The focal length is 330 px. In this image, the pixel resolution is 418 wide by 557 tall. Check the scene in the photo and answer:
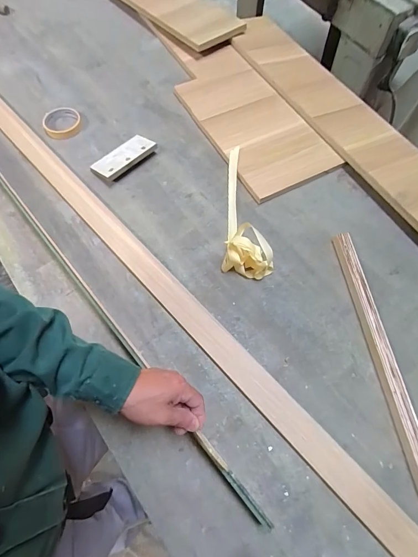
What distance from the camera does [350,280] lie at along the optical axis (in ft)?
2.08

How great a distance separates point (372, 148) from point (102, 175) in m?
0.62

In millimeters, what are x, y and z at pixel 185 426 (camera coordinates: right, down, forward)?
(-31, 197, 433)

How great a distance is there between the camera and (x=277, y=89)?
858 mm

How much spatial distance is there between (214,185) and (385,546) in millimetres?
704

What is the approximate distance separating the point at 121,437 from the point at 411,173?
0.80m

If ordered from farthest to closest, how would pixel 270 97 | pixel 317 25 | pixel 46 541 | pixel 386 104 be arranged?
1. pixel 317 25
2. pixel 386 104
3. pixel 270 97
4. pixel 46 541

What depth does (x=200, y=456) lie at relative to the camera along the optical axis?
20.30 inches

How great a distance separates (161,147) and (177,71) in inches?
11.01

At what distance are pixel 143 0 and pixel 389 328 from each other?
1171 millimetres

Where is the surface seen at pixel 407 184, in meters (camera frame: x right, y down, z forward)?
(0.432, -0.204, 0.710)

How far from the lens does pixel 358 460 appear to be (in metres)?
0.51

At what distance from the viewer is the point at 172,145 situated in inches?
31.61

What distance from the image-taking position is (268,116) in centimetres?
83.6

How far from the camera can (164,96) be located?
0.88 metres

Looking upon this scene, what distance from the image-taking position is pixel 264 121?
827 mm

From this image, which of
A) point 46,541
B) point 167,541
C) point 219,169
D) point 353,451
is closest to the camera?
point 46,541

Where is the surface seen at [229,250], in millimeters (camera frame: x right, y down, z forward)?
(38, -53, 623)

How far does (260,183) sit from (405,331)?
42.1 centimetres

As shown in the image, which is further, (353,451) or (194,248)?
(194,248)

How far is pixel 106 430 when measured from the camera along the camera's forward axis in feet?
1.74

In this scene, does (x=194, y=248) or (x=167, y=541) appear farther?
(x=194, y=248)
